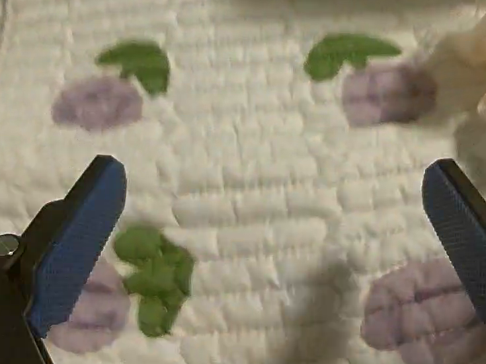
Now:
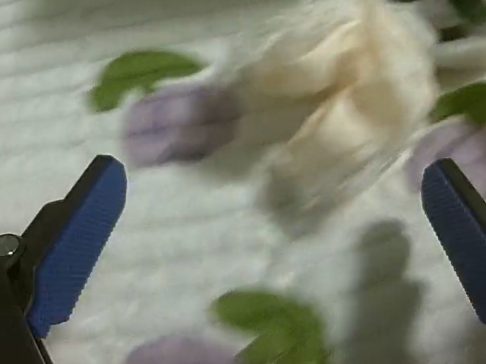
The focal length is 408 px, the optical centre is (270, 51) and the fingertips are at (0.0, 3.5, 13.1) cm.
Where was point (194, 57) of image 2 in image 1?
[391, 42]
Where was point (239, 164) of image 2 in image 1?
[442, 126]
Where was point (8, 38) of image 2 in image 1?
[203, 12]
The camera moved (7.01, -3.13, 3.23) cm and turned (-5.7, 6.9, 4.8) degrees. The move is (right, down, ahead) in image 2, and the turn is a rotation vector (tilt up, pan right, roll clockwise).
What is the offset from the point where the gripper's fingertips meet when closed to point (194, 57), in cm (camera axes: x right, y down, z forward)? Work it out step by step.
In image 1: (391, 42)
Lens distortion: small
Without the rotation = (391, 42) rotated by (5.7, -6.9, -4.8) degrees = (337, -6)
Parallax in x = 337 - 194 = 143 px
Pixels from centre = 337 - 270 = 67 px
Depth = (focal length × move right - pixels from centre × move ahead) / parallax = (408 × 7.01 - 67 × 3.23) / 143 = (2860.08 - 216.41) / 143 = 2643.67 / 143 = 18.5 cm
Right of the camera = (x - centre x) × depth / focal length = (194 - 270) × 18.5 / 408 = -3.4 cm
Down from the camera = (y - centre y) × depth / focal length = (57 - 51) × 18.5 / 408 = 0.3 cm
From the fingertips = (right, down, depth) - fingertips = (-3.4, 0.3, 18.5) - (0.0, 3.5, 13.1) = (-3.4, -3.2, 5.4) cm
Between the fingers? no
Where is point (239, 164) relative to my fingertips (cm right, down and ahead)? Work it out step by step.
In image 1: (442, 126)
Lens distortion: too large to triangulate
Depth ≈ 14.7 cm
Right of the camera ≈ -1.2 cm
Down from the camera ≈ 4.2 cm
From the fingertips = (right, down, depth) - fingertips = (-1.2, 4.2, 14.7) - (0.0, 3.5, 13.1) = (-1.2, 0.7, 1.6) cm
Between the fingers? maybe
